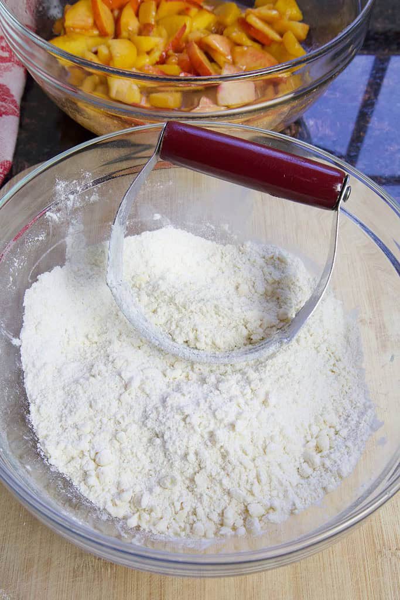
I want to know how far the pastry cutter at (x=245, y=174) is from the yellow peach slice at (x=252, y=58). Measure in millimeters. -> 150 millimetres
I want to know how far pixel (x=314, y=70) is from pixel (x=211, y=381). Measure in millimeters. -> 211 millimetres
I want to know how far pixel (x=116, y=180) is from pixel (x=84, y=75). Measure in millimeters. -> 66 millimetres
Say which is more distant from the camera: the pastry cutter at (x=245, y=174) or pixel (x=116, y=180). -> pixel (x=116, y=180)
Which is further into the scene, pixel (x=211, y=381) or pixel (x=314, y=70)? -> pixel (x=314, y=70)
